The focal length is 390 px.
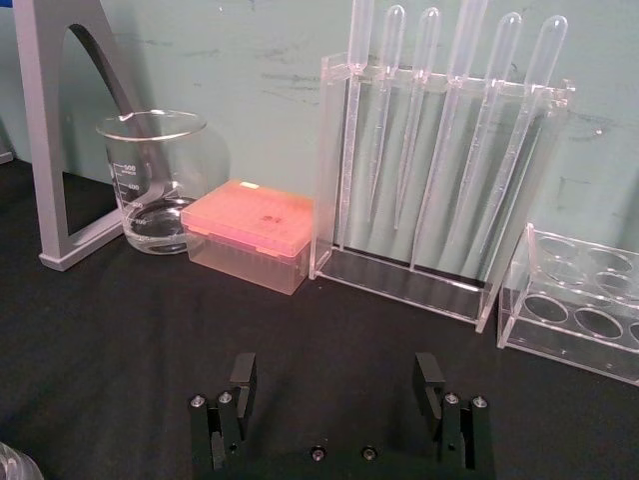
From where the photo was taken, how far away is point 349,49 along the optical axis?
1.029ft

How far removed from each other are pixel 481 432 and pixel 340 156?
0.27 meters

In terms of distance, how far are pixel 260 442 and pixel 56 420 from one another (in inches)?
4.88

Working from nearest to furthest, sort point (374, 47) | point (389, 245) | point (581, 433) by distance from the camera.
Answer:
point (581, 433)
point (374, 47)
point (389, 245)

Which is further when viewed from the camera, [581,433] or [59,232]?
[59,232]

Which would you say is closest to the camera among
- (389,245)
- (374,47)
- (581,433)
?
(581,433)

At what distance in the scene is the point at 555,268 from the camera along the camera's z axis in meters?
0.29

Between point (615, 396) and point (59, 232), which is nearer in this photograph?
point (615, 396)

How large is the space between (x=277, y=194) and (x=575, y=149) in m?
0.25

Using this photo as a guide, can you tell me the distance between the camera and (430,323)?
323 millimetres

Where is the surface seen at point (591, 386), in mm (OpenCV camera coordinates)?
(193, 103, 274)

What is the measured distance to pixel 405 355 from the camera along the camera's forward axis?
0.29 meters

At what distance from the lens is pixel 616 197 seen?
11.72 inches

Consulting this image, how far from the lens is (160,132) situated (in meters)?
0.39

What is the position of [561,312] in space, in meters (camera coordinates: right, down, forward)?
(0.189, 0.056, 0.302)

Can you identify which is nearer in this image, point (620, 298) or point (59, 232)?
point (620, 298)

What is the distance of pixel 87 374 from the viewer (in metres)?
0.26

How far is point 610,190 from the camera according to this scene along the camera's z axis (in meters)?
0.30

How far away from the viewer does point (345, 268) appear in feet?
1.24

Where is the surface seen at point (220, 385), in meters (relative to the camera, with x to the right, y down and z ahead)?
(-0.065, 0.097, 0.262)

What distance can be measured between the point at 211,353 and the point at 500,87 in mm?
274

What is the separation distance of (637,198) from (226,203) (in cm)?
33.4

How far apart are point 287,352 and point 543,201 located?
0.24m
